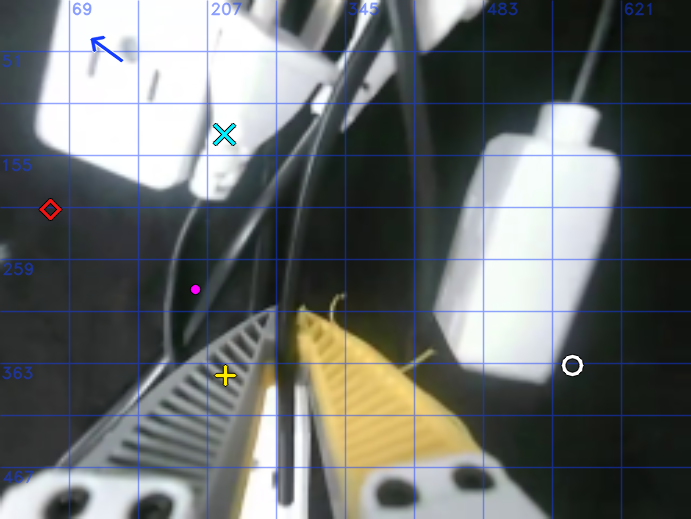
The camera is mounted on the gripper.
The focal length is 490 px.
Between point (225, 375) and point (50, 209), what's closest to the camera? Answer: point (225, 375)
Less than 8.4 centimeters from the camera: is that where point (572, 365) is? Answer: no
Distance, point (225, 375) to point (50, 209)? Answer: 6.8 centimeters
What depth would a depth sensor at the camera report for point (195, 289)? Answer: 13.2 centimeters
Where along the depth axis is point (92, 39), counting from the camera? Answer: 8.5 centimeters
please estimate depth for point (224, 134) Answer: 9.1 centimeters
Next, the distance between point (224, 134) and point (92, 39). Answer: 2.7 centimeters
